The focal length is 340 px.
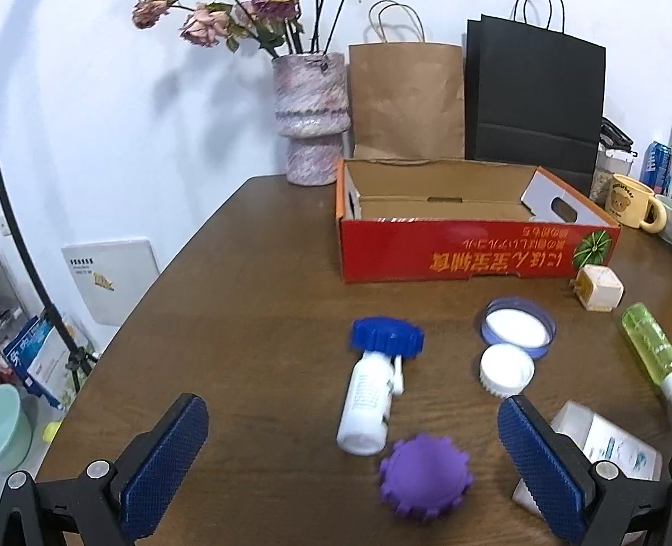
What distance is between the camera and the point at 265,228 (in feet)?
1.53

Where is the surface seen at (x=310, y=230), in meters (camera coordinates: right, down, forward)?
(-0.034, -0.057, 0.453)

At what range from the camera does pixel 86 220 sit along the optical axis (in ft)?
2.69

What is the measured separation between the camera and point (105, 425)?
205 millimetres

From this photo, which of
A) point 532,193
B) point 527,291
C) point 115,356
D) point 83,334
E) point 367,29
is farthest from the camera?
point 83,334

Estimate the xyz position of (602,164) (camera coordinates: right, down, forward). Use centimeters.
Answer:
(51.1, -22.3, 49.4)

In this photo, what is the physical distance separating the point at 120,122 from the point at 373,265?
749 millimetres

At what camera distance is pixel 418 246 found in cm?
31.5

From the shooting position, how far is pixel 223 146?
2.253 ft

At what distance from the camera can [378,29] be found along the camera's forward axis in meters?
0.52

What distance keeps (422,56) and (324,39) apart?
0.620ft

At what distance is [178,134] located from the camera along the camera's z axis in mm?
676

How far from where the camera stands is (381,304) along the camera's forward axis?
0.32 metres

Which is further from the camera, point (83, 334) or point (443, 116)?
point (83, 334)

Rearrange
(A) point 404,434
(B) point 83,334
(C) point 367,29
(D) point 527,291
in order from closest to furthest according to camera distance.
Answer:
1. (A) point 404,434
2. (D) point 527,291
3. (C) point 367,29
4. (B) point 83,334

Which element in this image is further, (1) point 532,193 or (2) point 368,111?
(2) point 368,111

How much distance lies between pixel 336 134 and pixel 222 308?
0.39m

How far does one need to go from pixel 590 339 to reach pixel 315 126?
0.49m

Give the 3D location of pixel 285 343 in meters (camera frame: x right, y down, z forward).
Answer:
(-0.042, 0.057, 0.278)

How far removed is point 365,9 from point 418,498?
709 millimetres

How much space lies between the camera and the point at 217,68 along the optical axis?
59.2 centimetres

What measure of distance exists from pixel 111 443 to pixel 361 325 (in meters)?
0.21
